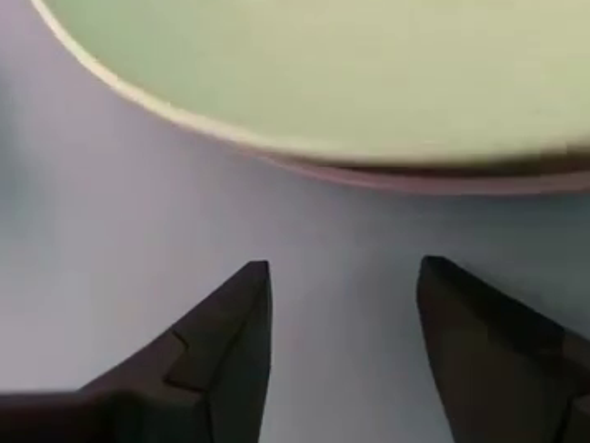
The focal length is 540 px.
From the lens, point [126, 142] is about 15 centimeters away.
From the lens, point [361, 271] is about 11 centimeters away.
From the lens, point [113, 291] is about 15 centimeters away.
